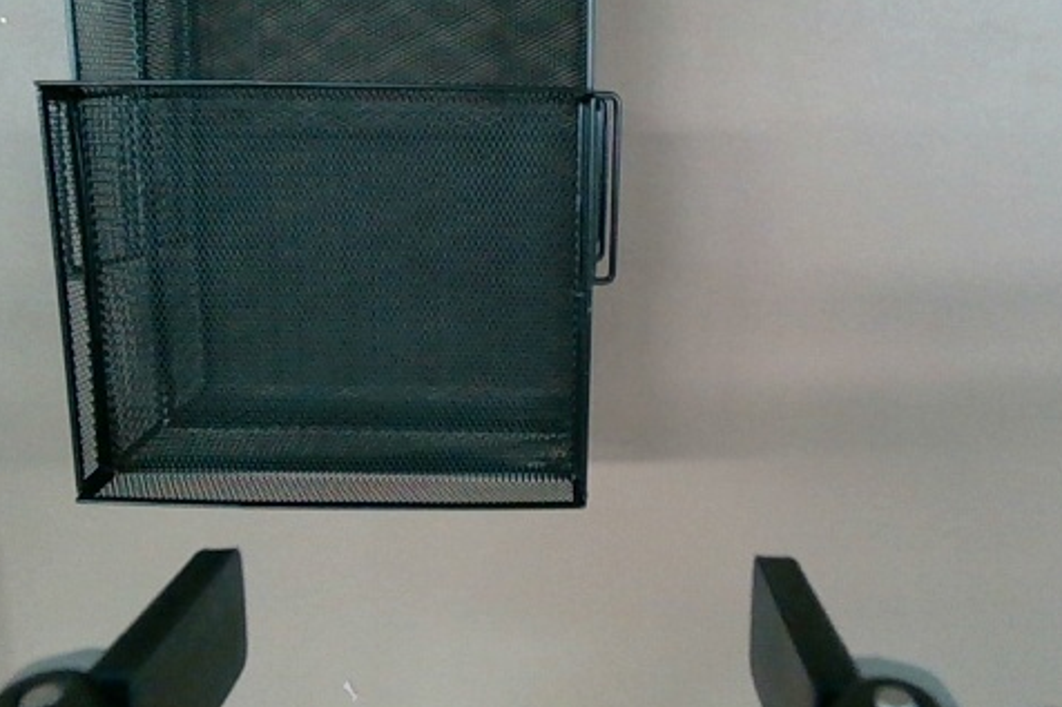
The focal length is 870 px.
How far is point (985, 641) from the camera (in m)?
0.60
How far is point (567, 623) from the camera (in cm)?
59.5
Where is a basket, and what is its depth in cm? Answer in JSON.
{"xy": [331, 137], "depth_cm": 52.7}
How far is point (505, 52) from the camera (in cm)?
52.6
